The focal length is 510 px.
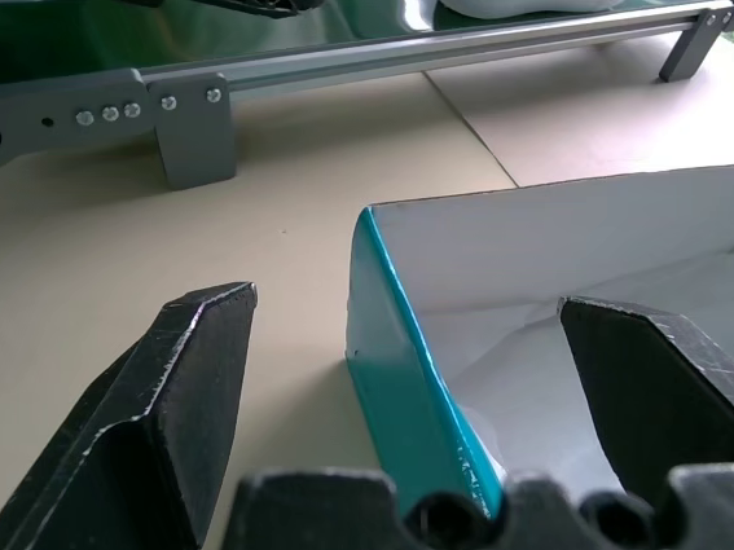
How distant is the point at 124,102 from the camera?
0.25 m

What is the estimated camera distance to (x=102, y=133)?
25.0 centimetres

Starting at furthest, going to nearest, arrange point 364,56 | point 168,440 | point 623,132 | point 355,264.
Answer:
point 623,132 > point 364,56 > point 355,264 > point 168,440

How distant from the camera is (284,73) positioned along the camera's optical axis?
28.9 centimetres

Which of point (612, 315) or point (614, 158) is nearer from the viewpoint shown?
point (612, 315)

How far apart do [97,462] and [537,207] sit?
177 mm

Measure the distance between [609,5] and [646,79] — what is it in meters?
0.11

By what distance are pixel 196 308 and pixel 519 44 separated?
0.38m

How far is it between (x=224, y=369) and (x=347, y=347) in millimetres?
145

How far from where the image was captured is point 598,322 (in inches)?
3.50

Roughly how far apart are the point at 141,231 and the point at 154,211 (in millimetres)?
16

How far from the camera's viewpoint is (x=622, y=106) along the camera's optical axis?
440mm

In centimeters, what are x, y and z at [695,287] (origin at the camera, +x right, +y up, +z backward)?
(18.4, -0.7, -28.0)

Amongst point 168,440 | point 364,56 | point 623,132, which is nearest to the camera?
point 168,440

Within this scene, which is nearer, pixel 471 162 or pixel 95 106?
pixel 95 106

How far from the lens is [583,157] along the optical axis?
0.38m

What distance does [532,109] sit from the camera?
41.8 cm

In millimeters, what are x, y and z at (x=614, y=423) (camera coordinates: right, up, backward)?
(41, -25, -83)

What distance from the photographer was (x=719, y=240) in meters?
0.28

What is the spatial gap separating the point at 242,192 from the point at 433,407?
0.737ft

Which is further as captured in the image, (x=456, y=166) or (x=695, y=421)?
(x=456, y=166)

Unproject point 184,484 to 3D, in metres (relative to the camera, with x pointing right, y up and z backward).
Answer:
(-0.023, -0.026, -0.064)

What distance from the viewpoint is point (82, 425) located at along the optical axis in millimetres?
59
